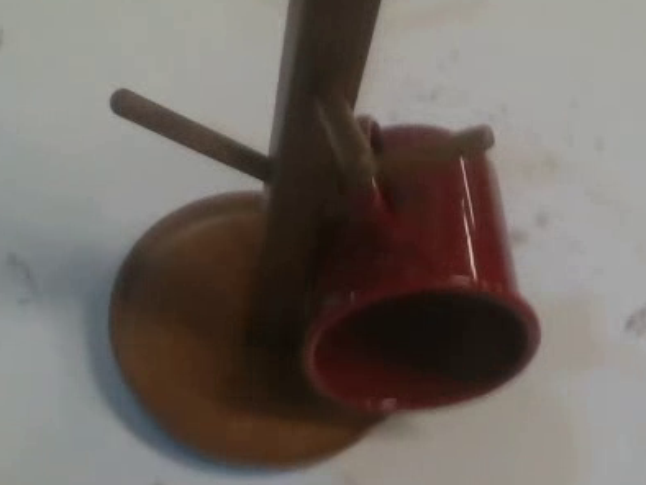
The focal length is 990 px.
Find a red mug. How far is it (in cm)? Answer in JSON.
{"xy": [420, 323], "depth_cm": 45.7}
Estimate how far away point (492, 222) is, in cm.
40.5
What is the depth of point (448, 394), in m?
0.438
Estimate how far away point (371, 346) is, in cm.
44.4
